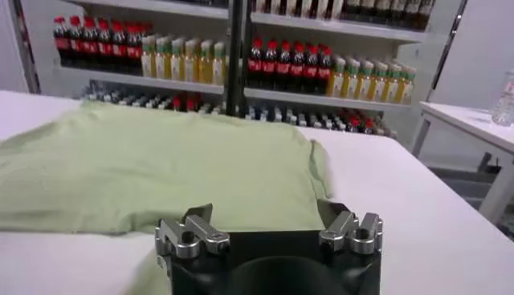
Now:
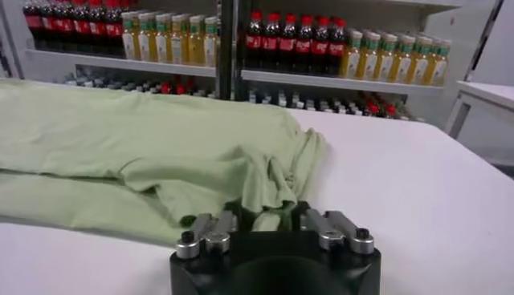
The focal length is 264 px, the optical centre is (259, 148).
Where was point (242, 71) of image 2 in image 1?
[245, 89]
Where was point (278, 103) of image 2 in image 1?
[275, 117]
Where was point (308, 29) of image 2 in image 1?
[301, 55]
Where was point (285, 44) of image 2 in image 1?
[281, 68]
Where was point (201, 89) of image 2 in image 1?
[206, 103]
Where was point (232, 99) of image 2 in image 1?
[237, 113]
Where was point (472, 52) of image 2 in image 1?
[432, 77]
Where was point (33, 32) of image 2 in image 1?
[60, 52]
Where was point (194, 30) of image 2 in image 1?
[204, 54]
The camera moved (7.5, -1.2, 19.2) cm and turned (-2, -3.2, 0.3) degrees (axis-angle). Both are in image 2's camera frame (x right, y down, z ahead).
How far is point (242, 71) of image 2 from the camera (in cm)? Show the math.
Same point in image 1: (245, 89)
Lens distortion: small
With the camera's turn undone = (245, 89) rotated by (2, 3.2, -0.3) degrees = (259, 79)
Disparity in x = 259 - 242 = 17 px
Pixels from centre = 259 - 259 = 0 px
Depth = (focal length × move right - pixels from centre × move ahead) / disparity = (264 × 7.5 - 0 × 19.2) / 17 = (1980 - 0) / 17 = 1980 / 17 = 116.5 cm
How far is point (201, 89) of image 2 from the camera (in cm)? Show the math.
Same point in image 1: (206, 103)
Lens distortion: small
With the camera's turn undone = (206, 103) rotated by (2, 3.2, -0.3) degrees = (221, 94)
Disparity in x = 221 - 201 = 20 px
Pixels from centre = 221 - 259 = -38 px
Depth = (focal length × move right - pixels from centre × move ahead) / disparity = (264 × 7.5 - (-38) × 19.2) / 20 = (1980 - (-729.6)) / 20 = 2709.6 / 20 = 135.5 cm
